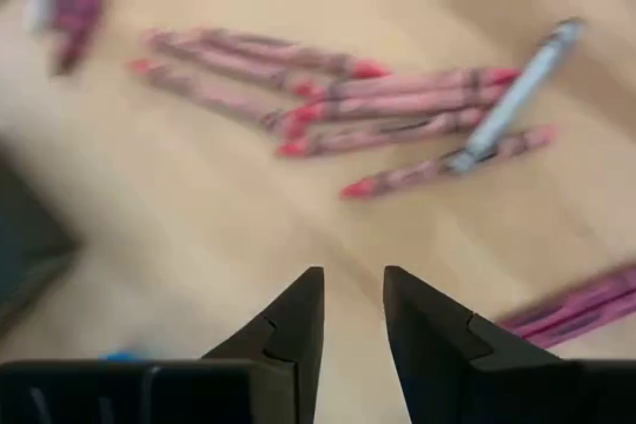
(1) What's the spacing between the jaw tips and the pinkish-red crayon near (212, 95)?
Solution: ~4.8 in.
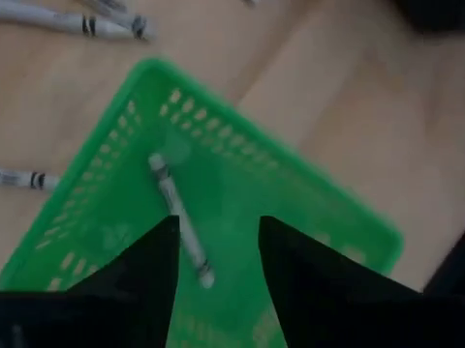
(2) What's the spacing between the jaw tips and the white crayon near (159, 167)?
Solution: ~2.9 in.
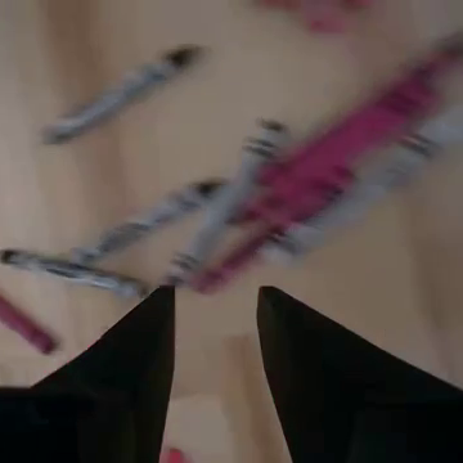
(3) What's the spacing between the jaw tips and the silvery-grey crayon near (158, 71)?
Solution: ~5.1 in.
